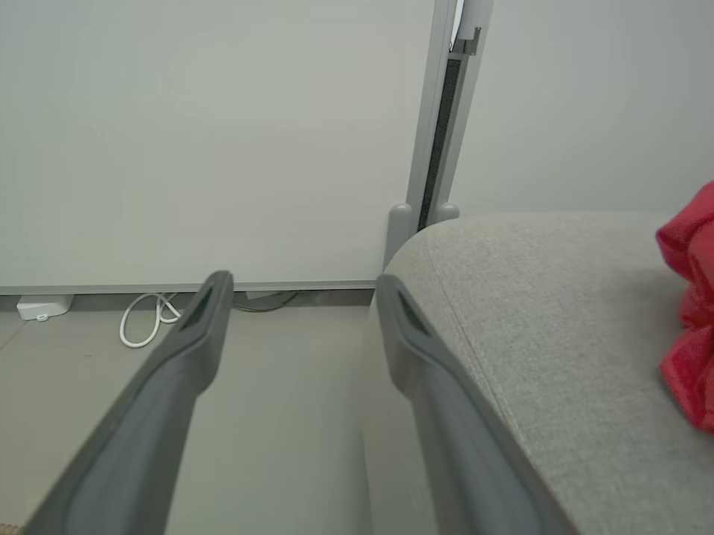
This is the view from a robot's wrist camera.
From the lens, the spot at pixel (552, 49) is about 0.534 m away.
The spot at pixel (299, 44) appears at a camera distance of 0.483 m.
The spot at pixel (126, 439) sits 0.056 m from the camera.
